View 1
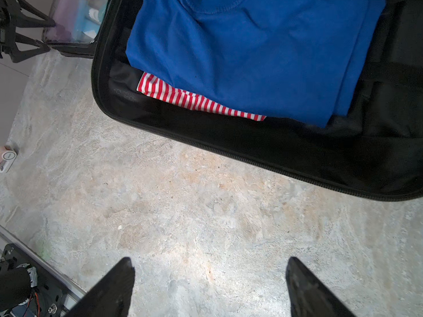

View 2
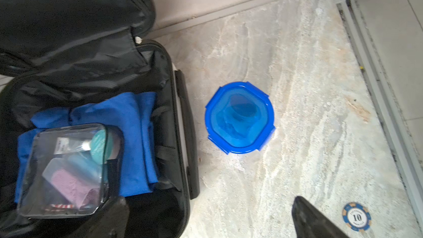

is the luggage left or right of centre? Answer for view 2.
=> left
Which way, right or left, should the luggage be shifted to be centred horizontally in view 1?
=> left
